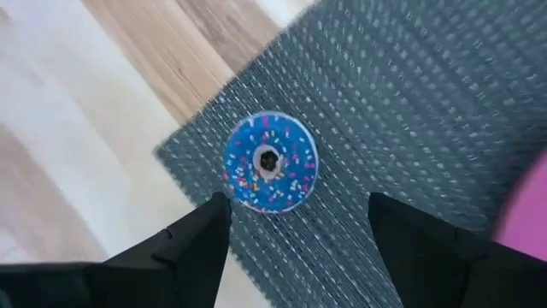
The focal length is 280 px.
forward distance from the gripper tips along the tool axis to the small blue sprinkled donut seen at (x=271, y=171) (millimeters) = 30
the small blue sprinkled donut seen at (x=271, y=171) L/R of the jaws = left
